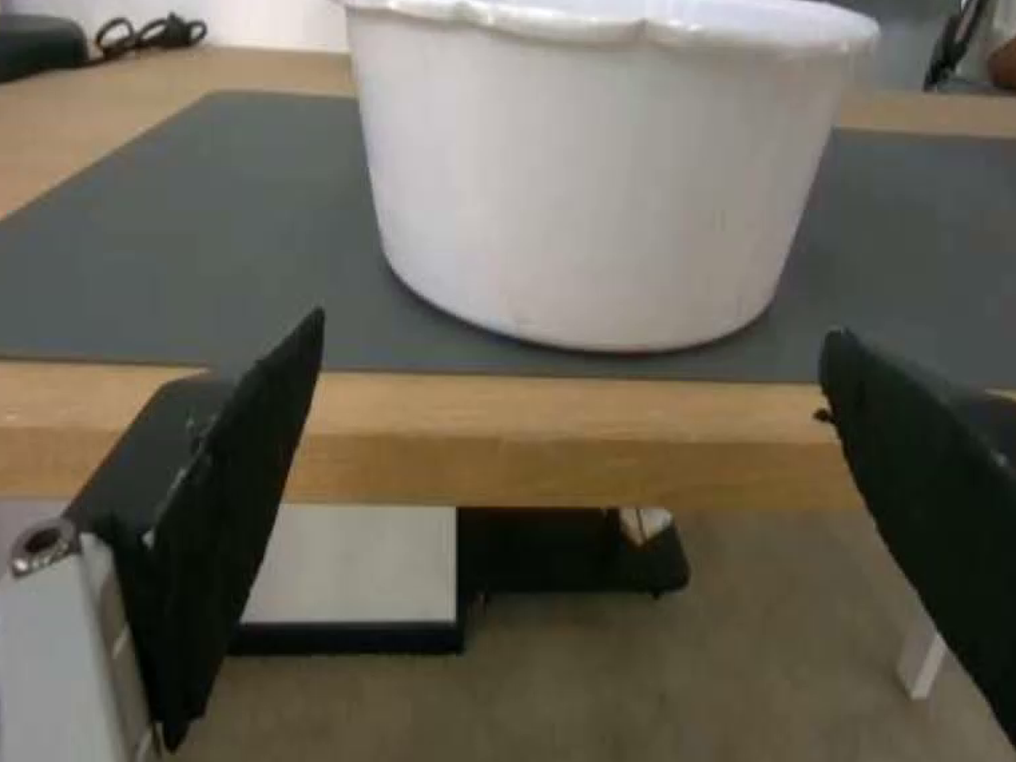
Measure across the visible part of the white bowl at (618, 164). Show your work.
Real size: about 17.2 cm
Endpoints: (366, 146), (812, 179)
Size in pixels = sqrt((812 - 366)^2 + (179 - 146)^2) = 447 px
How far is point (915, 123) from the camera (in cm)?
65.2
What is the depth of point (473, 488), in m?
0.223
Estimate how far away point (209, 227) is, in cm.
32.4
